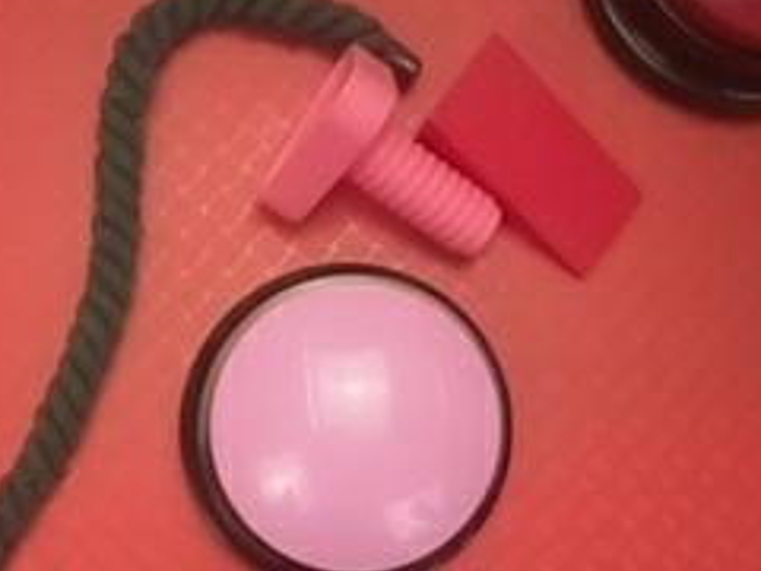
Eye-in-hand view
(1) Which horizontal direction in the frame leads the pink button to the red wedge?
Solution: right
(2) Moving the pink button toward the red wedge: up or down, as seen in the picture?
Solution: up
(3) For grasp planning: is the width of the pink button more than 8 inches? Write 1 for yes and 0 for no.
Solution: 0
